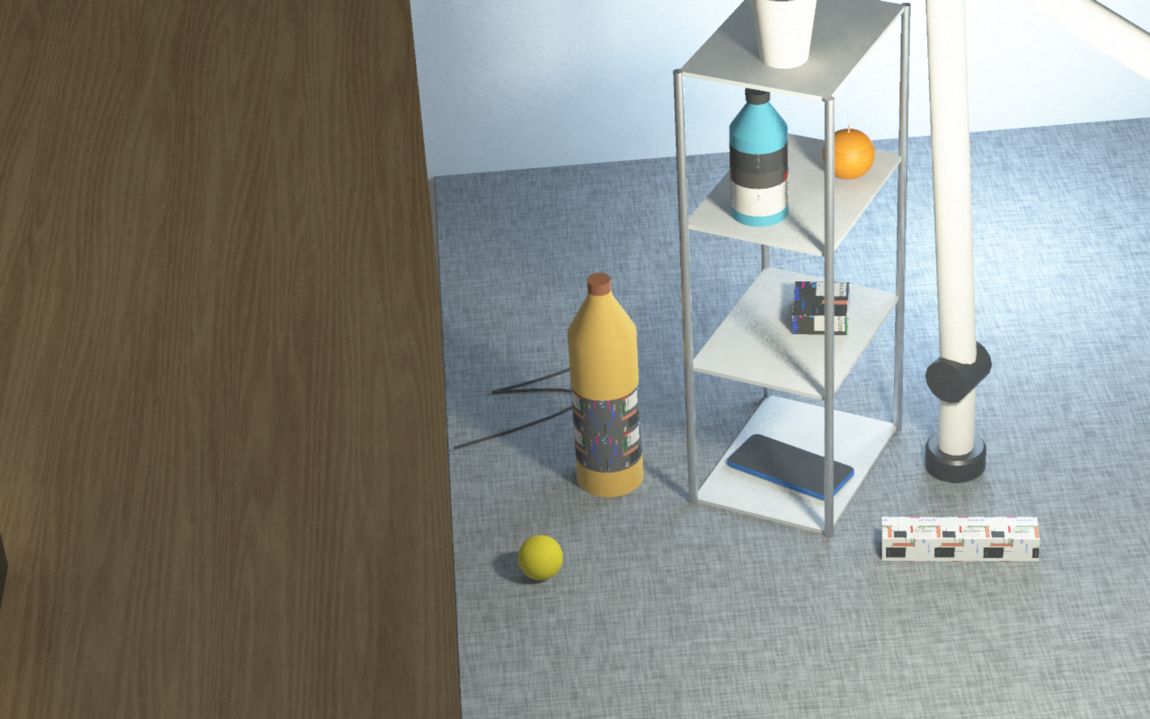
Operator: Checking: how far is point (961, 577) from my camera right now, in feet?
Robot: ~10.5 feet
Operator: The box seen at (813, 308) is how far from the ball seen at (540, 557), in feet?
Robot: ~1.5 feet
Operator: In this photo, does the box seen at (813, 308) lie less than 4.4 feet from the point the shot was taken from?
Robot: nope
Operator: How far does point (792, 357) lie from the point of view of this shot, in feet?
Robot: ~10.6 feet
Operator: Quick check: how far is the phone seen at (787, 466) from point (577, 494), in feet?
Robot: ~0.9 feet
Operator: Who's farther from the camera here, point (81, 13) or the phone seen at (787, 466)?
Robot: point (81, 13)
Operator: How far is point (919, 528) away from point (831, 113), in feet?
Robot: ~1.9 feet
